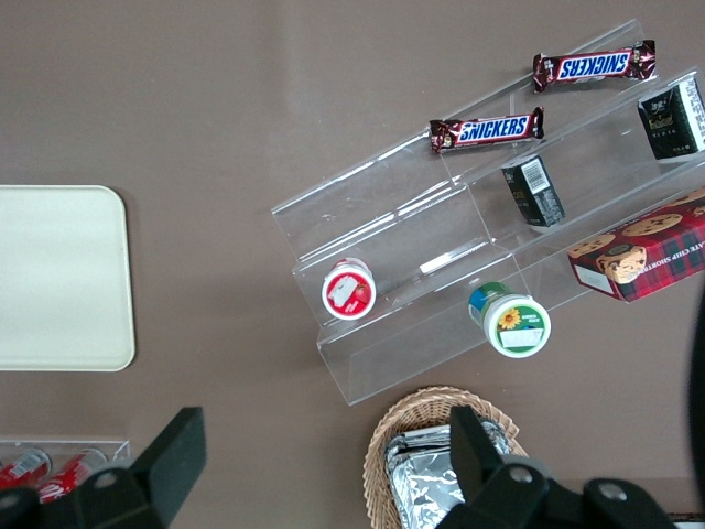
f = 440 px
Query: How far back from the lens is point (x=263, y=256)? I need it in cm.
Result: About 58.0 centimeters
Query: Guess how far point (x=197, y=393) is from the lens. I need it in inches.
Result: About 24.2 inches
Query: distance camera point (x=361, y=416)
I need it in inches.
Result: About 24.3 inches
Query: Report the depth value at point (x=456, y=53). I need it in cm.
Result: About 53.5 centimeters
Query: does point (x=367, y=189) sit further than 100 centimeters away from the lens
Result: No
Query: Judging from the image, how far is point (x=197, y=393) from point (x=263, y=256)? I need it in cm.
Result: About 22.0 centimeters
